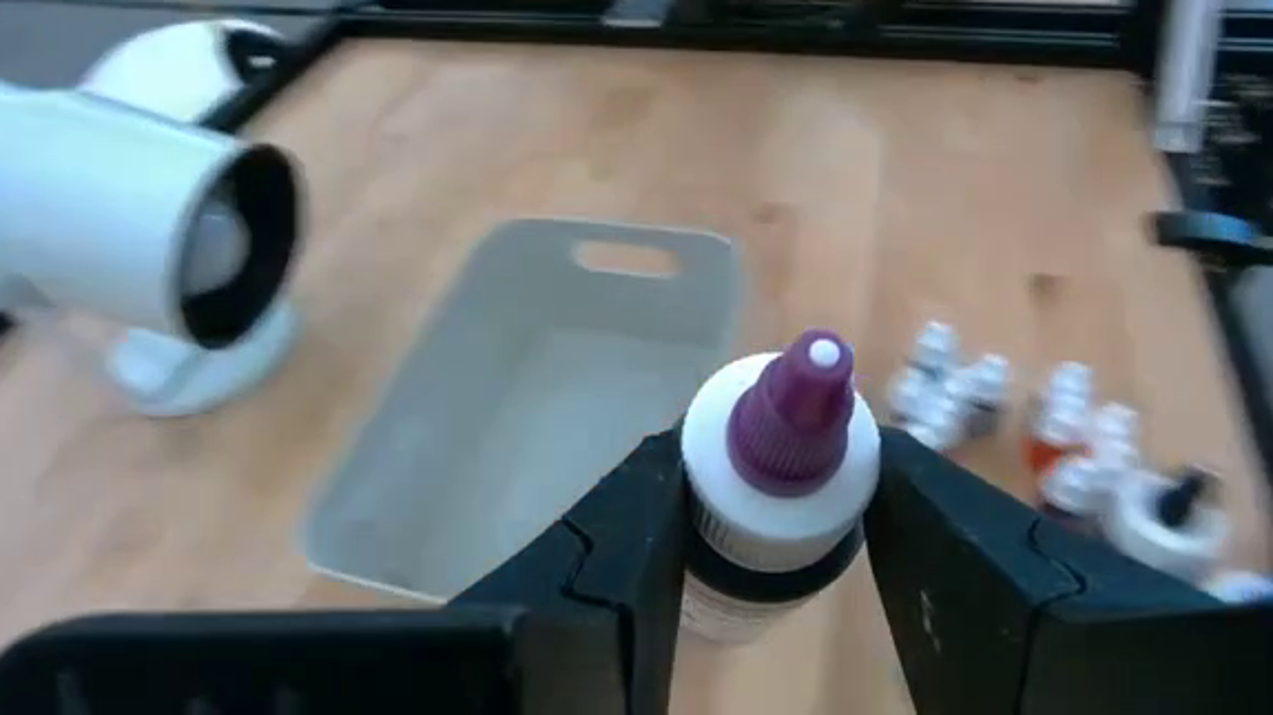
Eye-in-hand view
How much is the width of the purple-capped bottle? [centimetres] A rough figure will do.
2 cm
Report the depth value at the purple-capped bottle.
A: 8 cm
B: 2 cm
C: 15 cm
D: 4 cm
A: 8 cm
